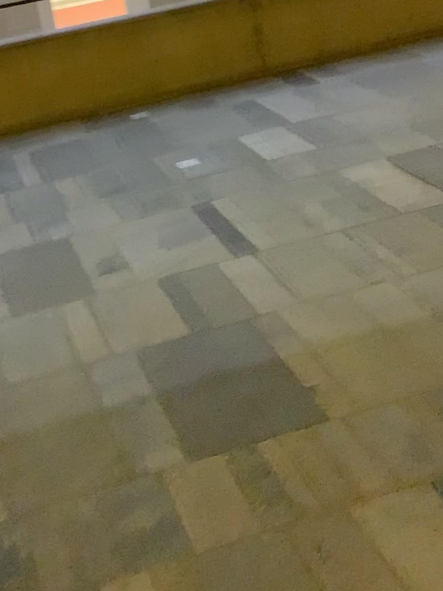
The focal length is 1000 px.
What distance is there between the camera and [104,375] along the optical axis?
2.84 meters

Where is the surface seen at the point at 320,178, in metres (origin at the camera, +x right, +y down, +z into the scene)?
(0.39, -0.47, 3.98)

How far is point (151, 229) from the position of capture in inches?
148

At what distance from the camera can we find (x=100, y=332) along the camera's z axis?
308 centimetres

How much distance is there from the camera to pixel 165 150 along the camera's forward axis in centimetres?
469

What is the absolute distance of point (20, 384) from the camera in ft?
9.36

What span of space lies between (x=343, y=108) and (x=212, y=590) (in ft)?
10.8

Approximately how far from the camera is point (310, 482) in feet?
7.44

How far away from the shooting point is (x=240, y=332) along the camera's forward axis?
2.94 m

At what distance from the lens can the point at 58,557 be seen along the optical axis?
217 cm

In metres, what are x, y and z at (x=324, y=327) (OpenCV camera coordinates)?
(0.29, 0.09, 2.89)

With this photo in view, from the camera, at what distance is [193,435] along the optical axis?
2.50m

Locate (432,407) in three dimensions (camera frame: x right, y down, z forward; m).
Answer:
(0.50, 0.26, 2.46)
